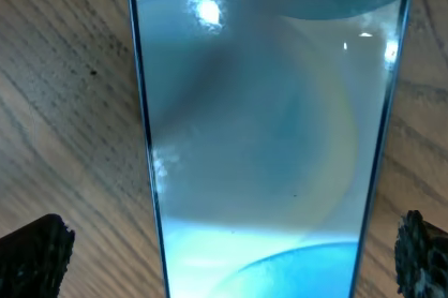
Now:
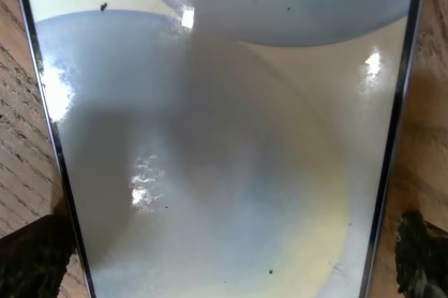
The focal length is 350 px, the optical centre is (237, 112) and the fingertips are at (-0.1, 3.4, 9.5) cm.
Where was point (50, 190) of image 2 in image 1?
[127, 130]
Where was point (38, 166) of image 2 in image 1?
[119, 111]
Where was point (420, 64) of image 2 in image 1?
[410, 36]
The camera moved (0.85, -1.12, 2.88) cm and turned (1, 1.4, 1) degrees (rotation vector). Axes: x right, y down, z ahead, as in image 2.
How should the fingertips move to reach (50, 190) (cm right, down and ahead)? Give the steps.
Match in image 1: (127, 130)
Lens distortion: small
Corrected for the turn = (127, 130) rotated by (-1, -1.4, -1) degrees = (118, 138)
Shift in x = 118 - 50 = 68 px
Pixels from centre = 118 - 237 = -119 px
Depth = (focal length · move right - pixels from centre · move ahead) / shift = (350 · 0.85 - (-119) · 2.88) / 68 = (297.5 - (-342.72)) / 68 = 640.22 / 68 = 9.4 cm
Right of the camera = (x - centre x) · depth / focal length = (50 - 237) · 9.4 / 350 = -5.0 cm
Down from the camera = (y - centre y) · depth / focal length = (190 - 112) · 9.4 / 350 = 2.1 cm
Offset = (right, down, depth) - fingertips = (-5.0, 2.1, 9.4) - (-0.1, 3.4, 9.5) = (-4.9, -1.3, -0.1) cm
Is that point where the fingertips would close? no
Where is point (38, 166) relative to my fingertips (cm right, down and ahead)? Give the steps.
Match in image 1: (119, 111)
Lens distortion: small
Corrected for the turn = (119, 111) rotated by (-1, -1.4, -1) degrees = (109, 119)
Shift in x = 109 - 38 = 71 px
Pixels from centre = 109 - 237 = -128 px
Depth = (focal length · move right - pixels from centre · move ahead) / shift = (350 · 0.85 - (-128) · 2.88) / 71 = (297.5 - (-368.64)) / 71 = 666.14 / 71 = 9.4 cm
Right of the camera = (x - centre x) · depth / focal length = (38 - 237) · 9.4 / 350 = -5.3 cm
Down from the camera = (y - centre y) · depth / focal length = (166 - 112) · 9.4 / 350 = 1.5 cm
Offset = (right, down, depth) - fingertips = (-5.3, 1.5, 9.4) - (-0.1, 3.4, 9.5) = (-5.2, -1.9, -0.1) cm
Is that point where the fingertips would close? no
